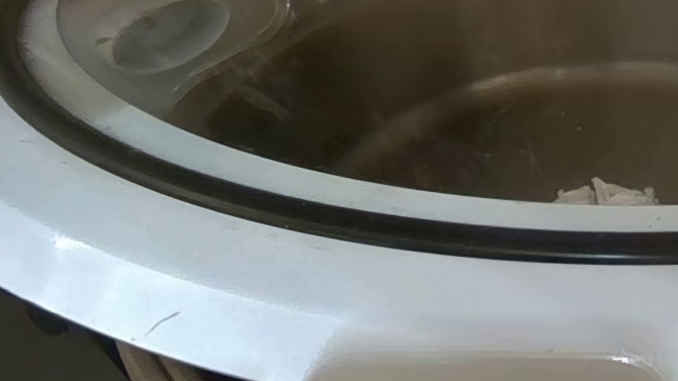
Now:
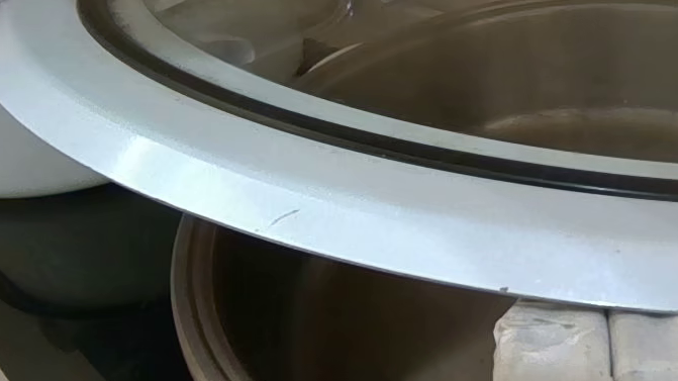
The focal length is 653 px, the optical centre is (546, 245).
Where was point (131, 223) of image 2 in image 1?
hidden
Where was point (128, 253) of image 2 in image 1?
hidden
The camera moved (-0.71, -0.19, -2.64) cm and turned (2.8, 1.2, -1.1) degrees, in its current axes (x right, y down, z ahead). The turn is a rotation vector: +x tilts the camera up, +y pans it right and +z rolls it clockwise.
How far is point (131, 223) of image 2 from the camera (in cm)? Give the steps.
Same point in image 1: hidden, so can't triangulate
Estimated depth: about 44.4 cm
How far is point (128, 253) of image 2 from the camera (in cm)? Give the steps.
Same point in image 1: hidden, so can't triangulate
Estimated depth: about 41.9 cm
